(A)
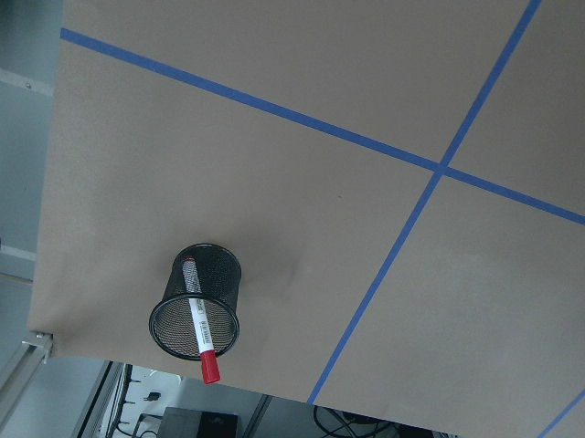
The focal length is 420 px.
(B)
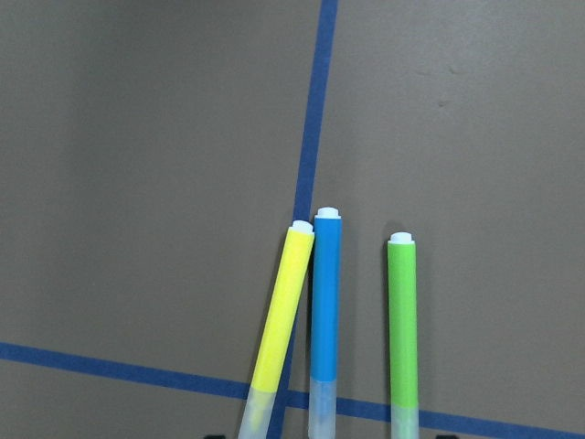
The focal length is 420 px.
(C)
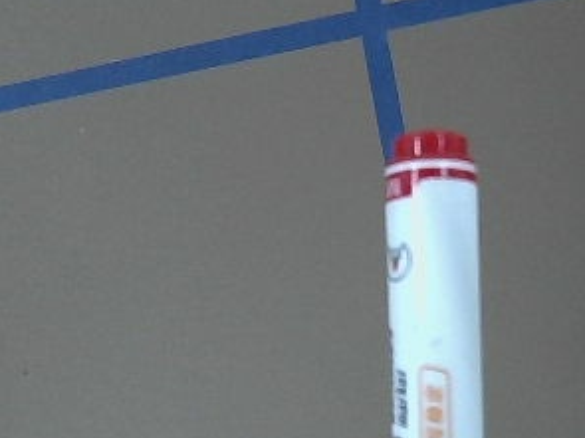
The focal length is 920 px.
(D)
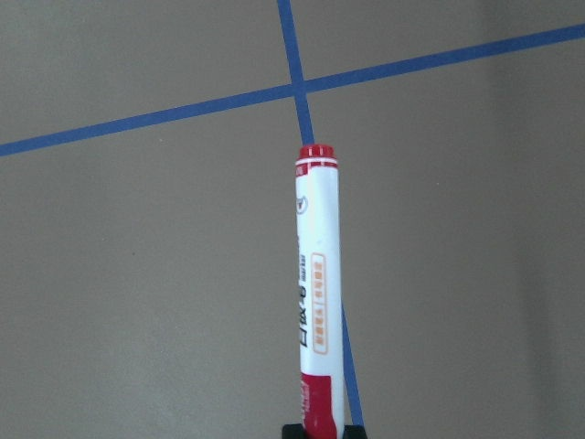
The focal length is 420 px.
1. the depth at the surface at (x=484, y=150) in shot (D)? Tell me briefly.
Roughly 34.2 cm.
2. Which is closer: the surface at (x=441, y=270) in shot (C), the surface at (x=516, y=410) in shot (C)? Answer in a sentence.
The surface at (x=441, y=270) in shot (C) is the nearer one.
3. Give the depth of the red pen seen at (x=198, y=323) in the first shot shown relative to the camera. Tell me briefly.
About 44.4 cm from the camera.
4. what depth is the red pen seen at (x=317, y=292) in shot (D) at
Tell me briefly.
13.7 cm or so.
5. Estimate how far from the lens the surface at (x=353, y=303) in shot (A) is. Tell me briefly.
55.1 cm or so.
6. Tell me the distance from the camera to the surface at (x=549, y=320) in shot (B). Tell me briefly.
Somewhere near 23.9 cm.
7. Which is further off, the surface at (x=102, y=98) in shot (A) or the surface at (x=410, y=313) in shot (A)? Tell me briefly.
The surface at (x=410, y=313) in shot (A), by depth.
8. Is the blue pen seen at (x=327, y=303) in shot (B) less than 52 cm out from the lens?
yes
